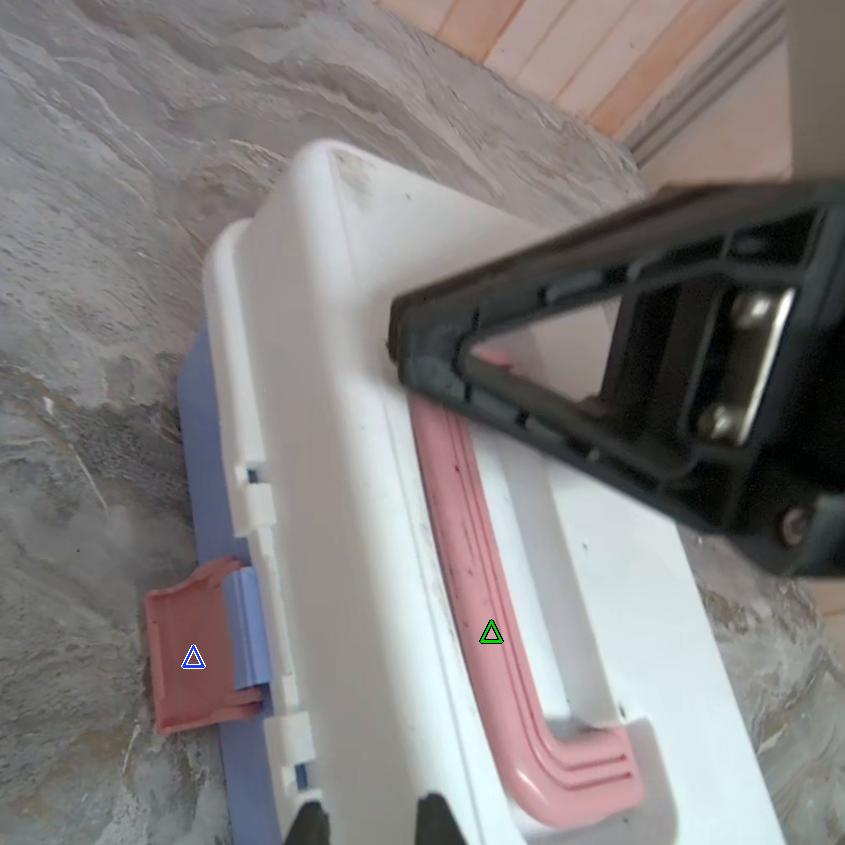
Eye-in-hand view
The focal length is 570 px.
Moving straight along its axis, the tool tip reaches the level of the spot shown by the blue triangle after 3.4in.
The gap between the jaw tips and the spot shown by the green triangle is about 2.2in.
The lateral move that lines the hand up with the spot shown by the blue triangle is 2.3in left.
